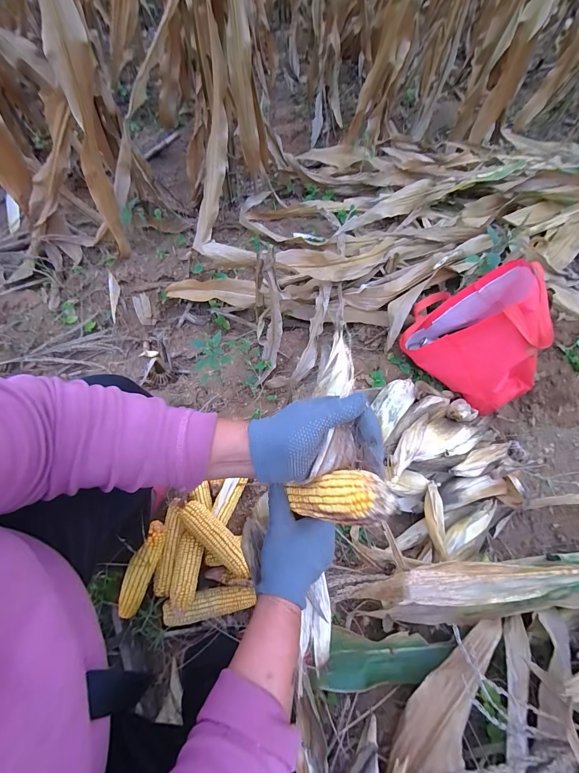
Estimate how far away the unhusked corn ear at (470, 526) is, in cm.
64.3
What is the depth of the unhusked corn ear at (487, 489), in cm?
70.6
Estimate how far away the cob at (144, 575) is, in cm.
58.8
